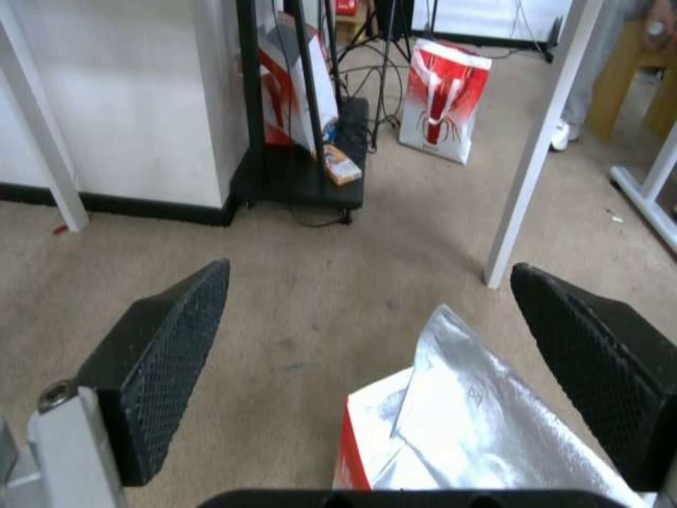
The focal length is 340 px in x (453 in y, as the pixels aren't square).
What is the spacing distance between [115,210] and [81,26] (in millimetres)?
407

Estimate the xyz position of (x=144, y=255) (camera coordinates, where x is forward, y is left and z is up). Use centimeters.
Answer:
(96.9, 55.8, 0.2)

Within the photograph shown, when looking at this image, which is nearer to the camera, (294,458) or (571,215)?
(294,458)

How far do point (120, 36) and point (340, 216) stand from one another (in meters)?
0.691

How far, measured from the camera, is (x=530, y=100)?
1.933 metres

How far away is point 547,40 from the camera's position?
2570 millimetres

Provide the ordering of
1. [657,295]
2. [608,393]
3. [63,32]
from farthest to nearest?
[657,295], [63,32], [608,393]

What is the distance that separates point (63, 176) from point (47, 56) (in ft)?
0.778

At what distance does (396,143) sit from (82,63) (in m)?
1.102

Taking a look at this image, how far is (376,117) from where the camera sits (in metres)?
1.433

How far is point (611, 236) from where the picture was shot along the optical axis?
3.768ft

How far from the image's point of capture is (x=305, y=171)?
3.774 feet

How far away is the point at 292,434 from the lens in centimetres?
67.3

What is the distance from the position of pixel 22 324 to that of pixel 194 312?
1.014m

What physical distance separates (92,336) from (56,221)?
17.87 inches

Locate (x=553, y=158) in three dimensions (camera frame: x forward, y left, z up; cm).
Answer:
(148.5, -94.6, 32.5)

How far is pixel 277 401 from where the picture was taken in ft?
2.351

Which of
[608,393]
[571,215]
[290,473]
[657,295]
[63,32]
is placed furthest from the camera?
[571,215]

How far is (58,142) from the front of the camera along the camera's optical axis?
0.956 m

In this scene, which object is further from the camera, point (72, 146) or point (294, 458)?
point (72, 146)

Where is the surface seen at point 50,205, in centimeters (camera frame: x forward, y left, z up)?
(108.6, 93.2, 12.4)

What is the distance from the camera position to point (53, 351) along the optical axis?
30.04 inches
